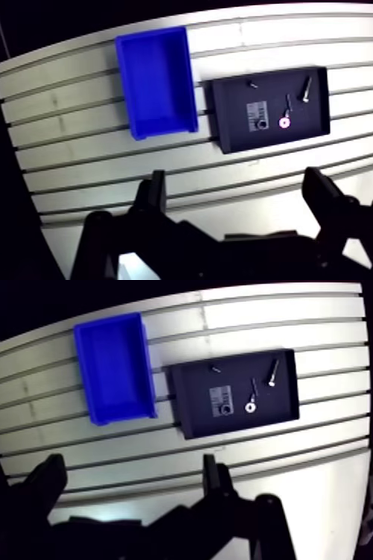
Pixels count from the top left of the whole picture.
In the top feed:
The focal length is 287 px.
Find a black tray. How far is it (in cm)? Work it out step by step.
Location: (233, 123)
Endpoints: (264, 72), (274, 145)
Apparent size = √((274 - 264)² + (145 - 72)²) = 74 px
True size ≈ 13.1 cm
Depth = focal length × true size / apparent size = 287 × 13.1 / 74 = 50.8 cm
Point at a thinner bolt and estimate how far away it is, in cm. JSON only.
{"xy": [286, 114], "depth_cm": 48.9}
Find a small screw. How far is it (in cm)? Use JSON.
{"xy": [251, 83], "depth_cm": 46.9}
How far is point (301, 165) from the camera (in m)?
0.53
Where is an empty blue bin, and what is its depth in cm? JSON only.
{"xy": [156, 79], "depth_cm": 47.0}
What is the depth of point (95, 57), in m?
0.46
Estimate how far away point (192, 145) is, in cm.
51.1
